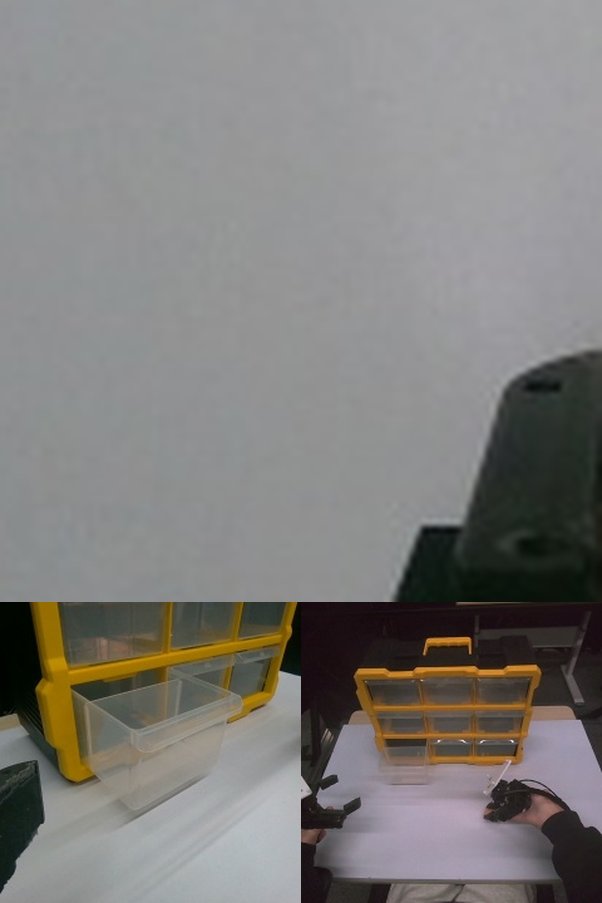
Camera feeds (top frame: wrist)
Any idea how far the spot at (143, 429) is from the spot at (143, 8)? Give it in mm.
It comes to 46mm.
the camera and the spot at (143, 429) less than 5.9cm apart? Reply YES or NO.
NO.
